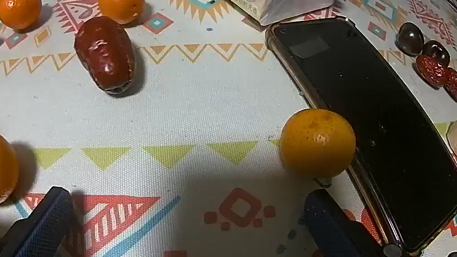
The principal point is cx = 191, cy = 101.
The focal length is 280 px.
What translation vector, in inches, points from the camera to the date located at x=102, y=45? Axes: x right, y down, z forward.
[-1.7, -1.3, 5.4]

quick one: x, y, z of the black phone from the camera in inches? axes x right, y down, z forward.
[4.3, 1.2, 4.2]

